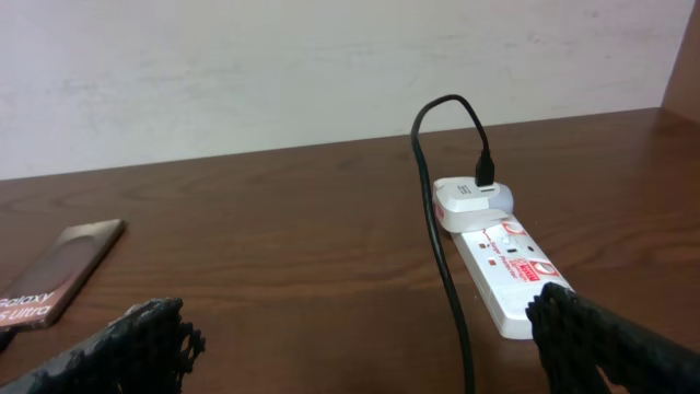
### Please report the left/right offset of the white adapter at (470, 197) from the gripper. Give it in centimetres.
11.4 cm to the right

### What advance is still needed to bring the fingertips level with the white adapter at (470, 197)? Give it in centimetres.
23.0 cm

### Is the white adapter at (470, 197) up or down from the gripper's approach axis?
down

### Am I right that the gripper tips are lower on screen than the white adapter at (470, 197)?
yes

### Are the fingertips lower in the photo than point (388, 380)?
no

